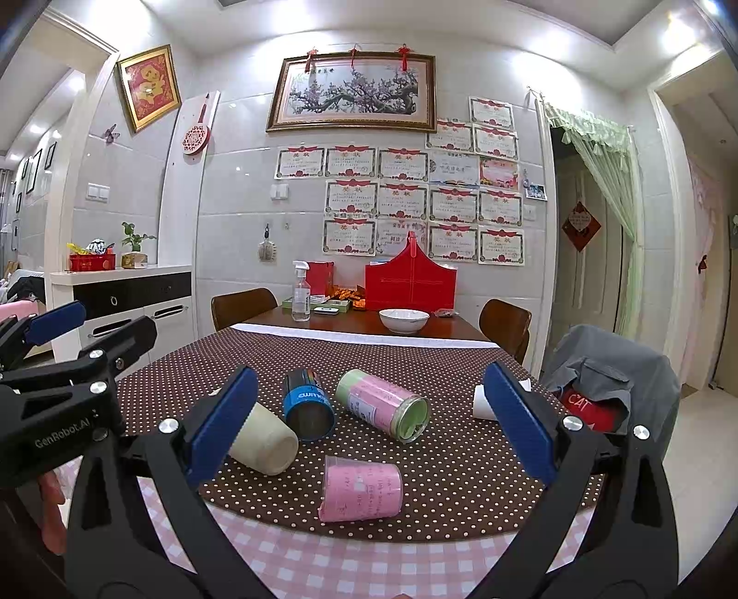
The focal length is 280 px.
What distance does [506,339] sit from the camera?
1020 mm

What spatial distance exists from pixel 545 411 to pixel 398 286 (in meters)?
1.21

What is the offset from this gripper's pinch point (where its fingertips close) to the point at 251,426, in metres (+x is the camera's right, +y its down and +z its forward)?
(-0.125, 0.112, 0.125)

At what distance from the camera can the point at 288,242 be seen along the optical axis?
4.960 ft

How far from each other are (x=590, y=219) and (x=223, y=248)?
2725 millimetres

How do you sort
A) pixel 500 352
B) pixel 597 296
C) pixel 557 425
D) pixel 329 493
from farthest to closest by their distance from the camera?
pixel 597 296, pixel 500 352, pixel 329 493, pixel 557 425

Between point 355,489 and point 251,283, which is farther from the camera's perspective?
point 251,283

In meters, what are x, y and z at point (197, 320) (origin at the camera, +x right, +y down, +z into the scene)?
(-1.118, 0.228, 1.596)

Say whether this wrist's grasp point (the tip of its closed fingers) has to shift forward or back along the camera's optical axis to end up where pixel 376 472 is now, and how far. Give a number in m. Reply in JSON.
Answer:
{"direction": "forward", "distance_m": 0.085}

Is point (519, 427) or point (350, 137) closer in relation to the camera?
point (519, 427)

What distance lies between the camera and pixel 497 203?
1.42 m

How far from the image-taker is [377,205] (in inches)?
57.57

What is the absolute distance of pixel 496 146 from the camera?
1.39 metres

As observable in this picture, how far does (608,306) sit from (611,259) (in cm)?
36.5

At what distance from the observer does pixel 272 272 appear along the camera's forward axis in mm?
1532

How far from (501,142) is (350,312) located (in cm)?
128.1

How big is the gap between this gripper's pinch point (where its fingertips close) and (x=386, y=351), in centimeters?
61.2

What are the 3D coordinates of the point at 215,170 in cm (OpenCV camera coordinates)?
(-97.4, -72.5, 150.8)

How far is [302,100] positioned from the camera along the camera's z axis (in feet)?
4.67

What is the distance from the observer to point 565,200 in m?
2.05

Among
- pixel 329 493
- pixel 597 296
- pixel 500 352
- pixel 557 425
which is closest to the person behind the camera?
pixel 557 425

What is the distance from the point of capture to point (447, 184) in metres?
1.43

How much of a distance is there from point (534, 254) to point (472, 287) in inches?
17.15

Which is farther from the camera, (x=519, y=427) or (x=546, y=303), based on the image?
(x=546, y=303)

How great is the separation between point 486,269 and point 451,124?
33.46 inches

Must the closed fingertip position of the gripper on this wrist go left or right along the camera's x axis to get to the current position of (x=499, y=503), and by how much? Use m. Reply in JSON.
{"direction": "right", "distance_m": 0.134}

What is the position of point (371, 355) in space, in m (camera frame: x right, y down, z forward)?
(0.004, 0.174, 0.693)
